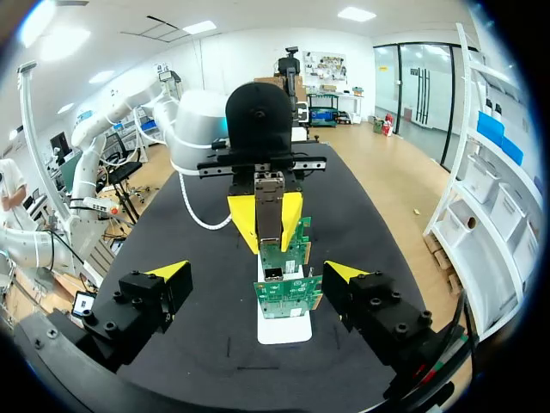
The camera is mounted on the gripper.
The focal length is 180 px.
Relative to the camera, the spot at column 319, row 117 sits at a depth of 352.4 centimeters.
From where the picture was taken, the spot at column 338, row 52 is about 289.4 centimeters away.
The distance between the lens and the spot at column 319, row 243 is 34.8 centimeters.
